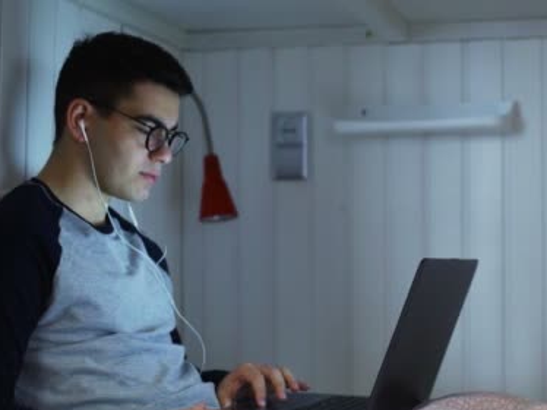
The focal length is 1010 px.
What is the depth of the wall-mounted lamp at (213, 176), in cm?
216.4
